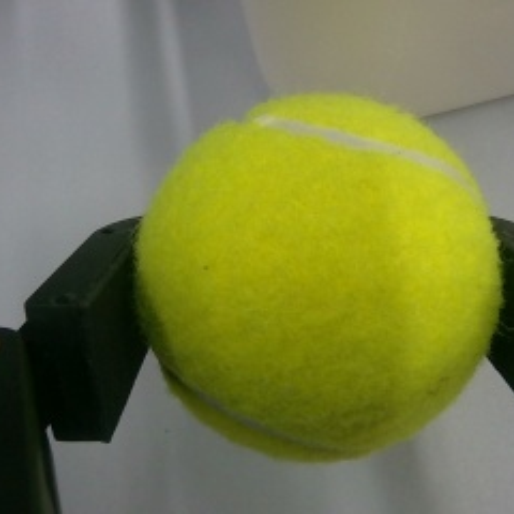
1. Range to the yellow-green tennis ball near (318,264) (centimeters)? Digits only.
6.8
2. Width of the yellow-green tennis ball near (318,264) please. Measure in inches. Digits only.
2.4
